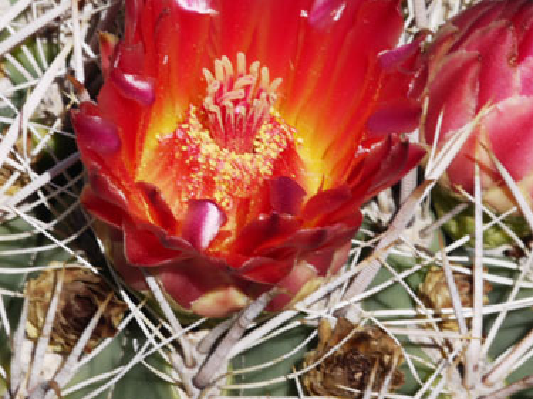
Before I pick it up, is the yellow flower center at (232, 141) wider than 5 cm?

No

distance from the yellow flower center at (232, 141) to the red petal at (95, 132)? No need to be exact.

Measured point to point, the yellow flower center at (232, 141) and the red petal at (95, 132) are 4 cm apart.

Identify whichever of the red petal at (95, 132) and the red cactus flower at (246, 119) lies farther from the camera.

Measured from the camera, the farther of the red petal at (95, 132) and the red cactus flower at (246, 119) is the red cactus flower.

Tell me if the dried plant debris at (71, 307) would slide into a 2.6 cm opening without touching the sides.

Yes

